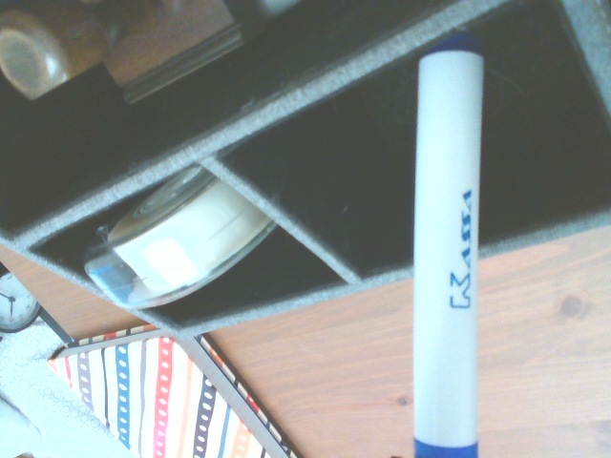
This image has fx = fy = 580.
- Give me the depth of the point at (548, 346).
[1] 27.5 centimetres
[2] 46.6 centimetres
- 1
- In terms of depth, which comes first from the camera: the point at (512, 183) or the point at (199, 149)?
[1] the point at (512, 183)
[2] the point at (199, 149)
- 2
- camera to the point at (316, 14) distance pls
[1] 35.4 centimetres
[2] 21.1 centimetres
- 2
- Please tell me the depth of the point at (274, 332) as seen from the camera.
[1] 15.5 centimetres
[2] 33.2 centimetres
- 2
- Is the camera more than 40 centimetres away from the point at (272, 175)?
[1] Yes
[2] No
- 2
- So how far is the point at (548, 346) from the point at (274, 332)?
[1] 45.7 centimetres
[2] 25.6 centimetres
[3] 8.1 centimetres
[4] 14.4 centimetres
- 4
